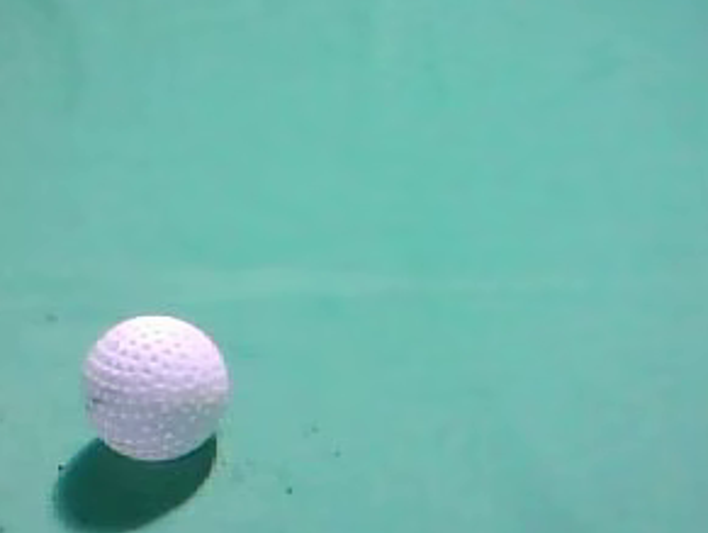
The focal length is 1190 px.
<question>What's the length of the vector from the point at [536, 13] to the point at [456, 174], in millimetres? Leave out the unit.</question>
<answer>134</answer>
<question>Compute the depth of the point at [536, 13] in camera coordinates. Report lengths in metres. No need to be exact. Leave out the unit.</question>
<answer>0.53</answer>
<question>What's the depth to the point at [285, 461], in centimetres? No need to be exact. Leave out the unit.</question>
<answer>32</answer>
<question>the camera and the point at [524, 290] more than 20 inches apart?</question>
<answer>no</answer>
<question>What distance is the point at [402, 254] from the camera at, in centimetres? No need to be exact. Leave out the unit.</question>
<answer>39</answer>
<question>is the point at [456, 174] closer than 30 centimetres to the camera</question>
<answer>no</answer>
